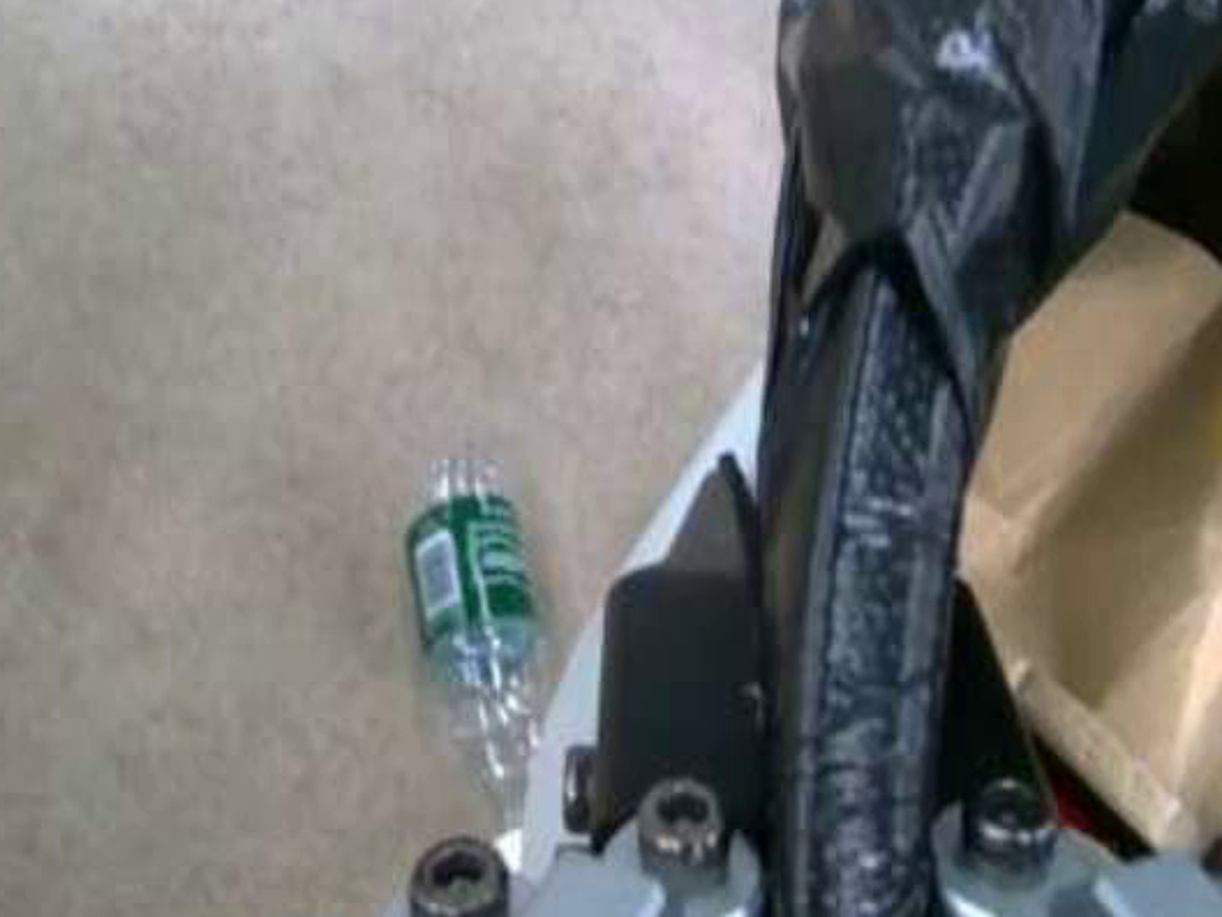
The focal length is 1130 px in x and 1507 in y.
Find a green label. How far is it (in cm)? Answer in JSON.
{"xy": [472, 613], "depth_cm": 55.9}
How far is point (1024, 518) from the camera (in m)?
0.165
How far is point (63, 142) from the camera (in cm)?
65.5
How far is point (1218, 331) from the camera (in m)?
0.166
